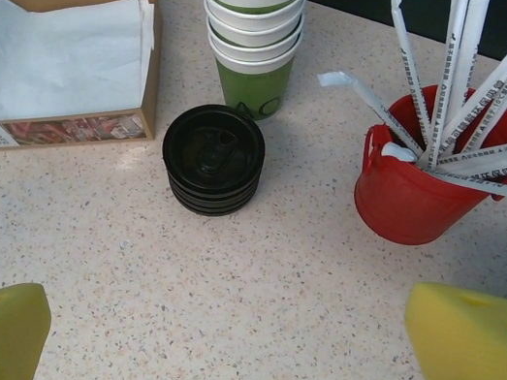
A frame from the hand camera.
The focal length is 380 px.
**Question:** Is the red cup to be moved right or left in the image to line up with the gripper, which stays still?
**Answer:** left

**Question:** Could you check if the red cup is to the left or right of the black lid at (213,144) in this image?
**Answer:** right

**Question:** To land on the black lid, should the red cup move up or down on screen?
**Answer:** up

